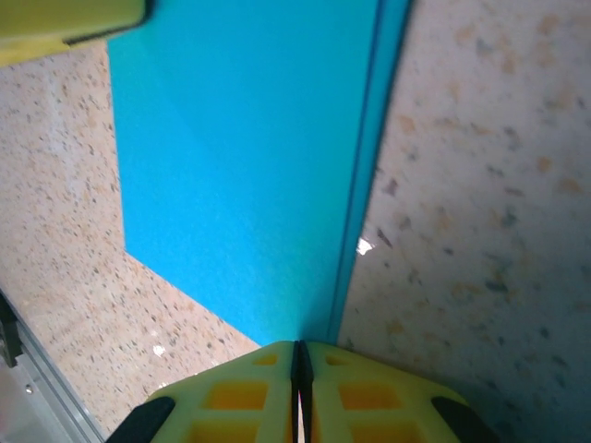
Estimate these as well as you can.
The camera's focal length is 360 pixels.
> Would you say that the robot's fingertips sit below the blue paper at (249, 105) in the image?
Yes.
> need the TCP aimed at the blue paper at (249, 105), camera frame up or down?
Up.
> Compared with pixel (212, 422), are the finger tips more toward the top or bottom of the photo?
Top.
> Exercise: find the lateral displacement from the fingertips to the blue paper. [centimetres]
Left: 1.2 centimetres.
